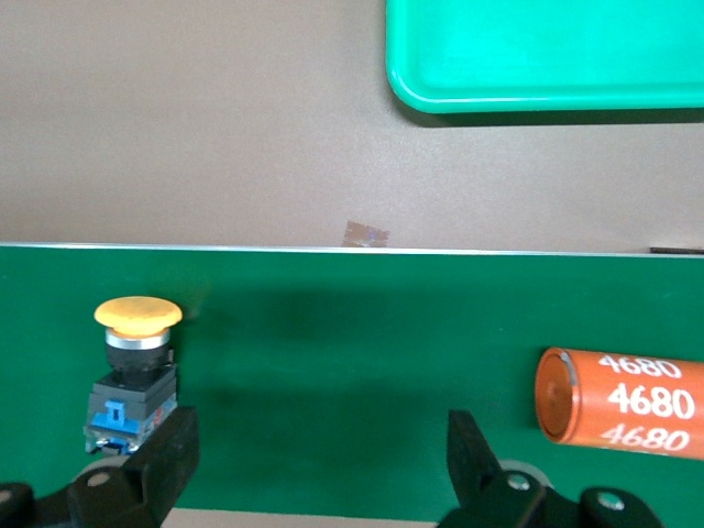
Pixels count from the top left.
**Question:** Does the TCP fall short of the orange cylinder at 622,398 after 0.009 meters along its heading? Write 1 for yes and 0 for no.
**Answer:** 1

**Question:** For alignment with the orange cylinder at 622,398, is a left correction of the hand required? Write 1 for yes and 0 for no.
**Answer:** 0

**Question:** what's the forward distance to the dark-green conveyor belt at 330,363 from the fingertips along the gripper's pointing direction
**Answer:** 6 centimeters

